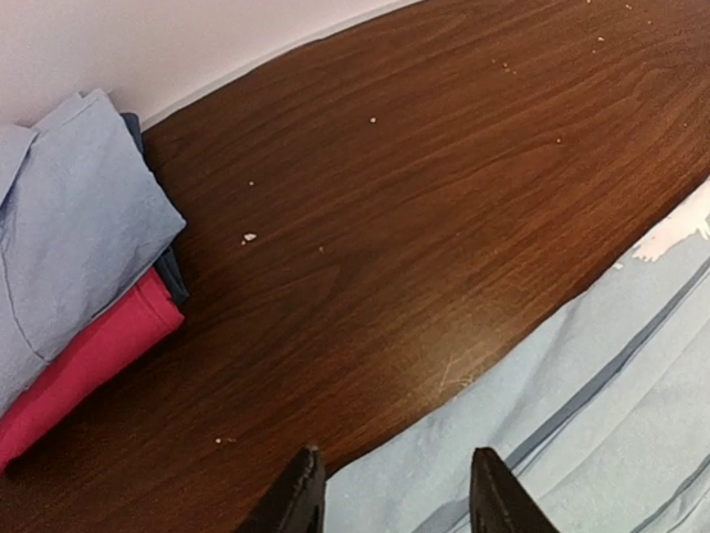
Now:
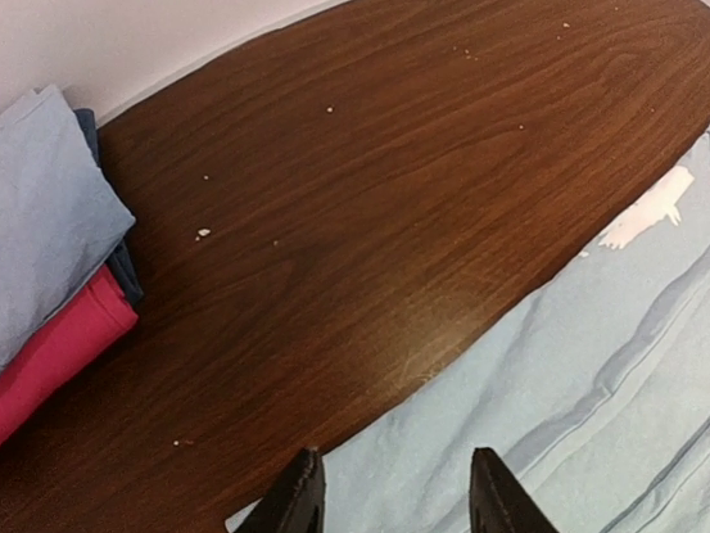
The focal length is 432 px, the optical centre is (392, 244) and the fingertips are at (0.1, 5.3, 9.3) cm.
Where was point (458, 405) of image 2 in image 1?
[495, 409]
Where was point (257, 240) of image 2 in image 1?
[303, 246]
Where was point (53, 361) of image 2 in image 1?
[97, 358]
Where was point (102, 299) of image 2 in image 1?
[149, 299]
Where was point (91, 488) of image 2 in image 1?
[131, 482]
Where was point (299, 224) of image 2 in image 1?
[345, 231]
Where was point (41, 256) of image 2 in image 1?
[91, 256]
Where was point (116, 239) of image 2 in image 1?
[166, 241]
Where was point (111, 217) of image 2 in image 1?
[162, 220]
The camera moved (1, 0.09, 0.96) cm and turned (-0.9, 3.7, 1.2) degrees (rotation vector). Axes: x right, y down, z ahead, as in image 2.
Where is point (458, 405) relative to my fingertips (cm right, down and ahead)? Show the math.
Match in image 1: (495, 409)
Lens distortion: too large to triangulate
Estimated depth ≈ 23.2 cm
Right of the camera ≈ 3.8 cm
Down from the camera ≈ 9.1 cm
Offset = (right, down, depth) - fingertips = (3.8, 9.1, 23.2) - (0.1, 5.3, 9.3) = (3.7, 3.8, 13.9) cm
Between the fingers? no
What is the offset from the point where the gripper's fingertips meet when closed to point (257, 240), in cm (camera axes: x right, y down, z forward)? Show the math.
Match in image 1: (303, 246)
Lens distortion: too large to triangulate
Estimated depth ≈ 28.0 cm
Right of the camera ≈ -9.0 cm
Down from the camera ≈ -0.2 cm
Offset = (right, down, depth) - fingertips = (-9.0, -0.2, 28.0) - (0.1, 5.3, 9.3) = (-9.1, -5.5, 18.7) cm
Between the fingers? no
